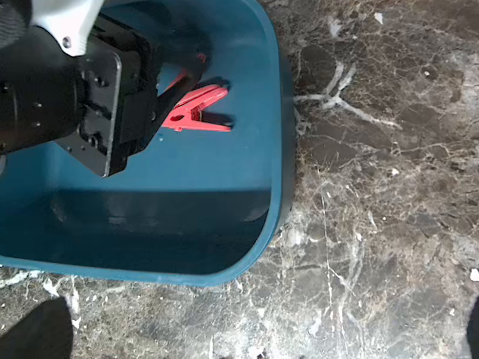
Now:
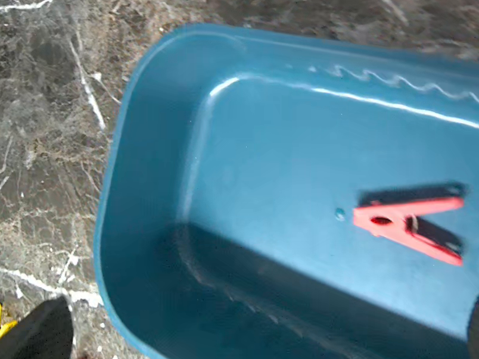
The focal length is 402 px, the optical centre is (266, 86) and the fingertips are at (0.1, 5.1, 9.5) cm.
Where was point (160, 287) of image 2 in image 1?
[34, 235]
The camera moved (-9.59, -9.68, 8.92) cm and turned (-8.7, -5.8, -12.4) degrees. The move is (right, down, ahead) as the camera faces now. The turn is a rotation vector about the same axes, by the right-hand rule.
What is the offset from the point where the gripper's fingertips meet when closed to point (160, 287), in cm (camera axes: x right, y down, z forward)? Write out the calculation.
In image 1: (34, 235)
Lens distortion: small
With the camera's turn undone = (34, 235) rotated by (8.7, 5.8, 12.4) degrees = (74, 120)
Parallax in y = 120 − 287 = -167 px
Pixels from centre = 120 − 86 = 34 px
Depth = (focal length × move down − pixels from centre × move ahead) ÷ parallax = (402 × (-9.68) − 34 × 8.92) ÷ (-167) = (-3891.36 − 303.28) ÷ (-167) = -4194.64 ÷ (-167) = 25.1 cm
Right of the camera ≈ -6.6 cm
Down from the camera ≈ 11.7 cm
From the fingertips = (right, down, depth) − fingertips = (-6.6, 11.7, 25.1) − (0.1, 5.1, 9.5) = (-6.7, 6.6, 15.6) cm
Would closing now pinch that exact spot? no
